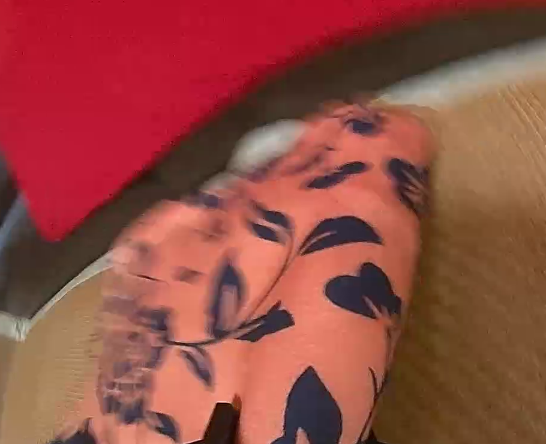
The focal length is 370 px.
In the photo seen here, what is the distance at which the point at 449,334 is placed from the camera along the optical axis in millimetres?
148

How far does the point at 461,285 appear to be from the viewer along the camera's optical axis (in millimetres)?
157

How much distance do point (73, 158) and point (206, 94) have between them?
22.0cm

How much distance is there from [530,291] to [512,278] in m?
0.011

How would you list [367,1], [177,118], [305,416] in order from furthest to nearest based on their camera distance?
1. [177,118]
2. [367,1]
3. [305,416]

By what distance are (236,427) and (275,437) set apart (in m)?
0.016

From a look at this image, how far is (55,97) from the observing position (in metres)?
0.402

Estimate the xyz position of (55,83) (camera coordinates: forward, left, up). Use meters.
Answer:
(0.393, 0.270, 0.194)

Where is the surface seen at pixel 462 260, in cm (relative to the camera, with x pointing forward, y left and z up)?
(16.2, -9.2, -1.5)

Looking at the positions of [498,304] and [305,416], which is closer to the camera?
[305,416]

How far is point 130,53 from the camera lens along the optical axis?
0.345 metres

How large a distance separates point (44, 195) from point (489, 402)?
58.0cm

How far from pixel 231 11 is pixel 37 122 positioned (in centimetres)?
31.6

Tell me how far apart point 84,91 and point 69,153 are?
9.4 cm

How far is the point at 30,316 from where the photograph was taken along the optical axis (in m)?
0.731

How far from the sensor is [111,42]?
1.133ft

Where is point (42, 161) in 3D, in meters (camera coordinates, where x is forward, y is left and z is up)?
(0.456, 0.326, 0.106)

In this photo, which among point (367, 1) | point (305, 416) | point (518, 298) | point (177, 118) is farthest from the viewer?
point (177, 118)

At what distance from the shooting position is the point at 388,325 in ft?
0.340

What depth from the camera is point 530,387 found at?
112 millimetres

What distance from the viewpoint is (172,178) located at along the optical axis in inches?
16.40

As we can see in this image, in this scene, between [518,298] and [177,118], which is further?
[177,118]

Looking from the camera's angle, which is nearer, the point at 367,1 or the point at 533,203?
the point at 533,203
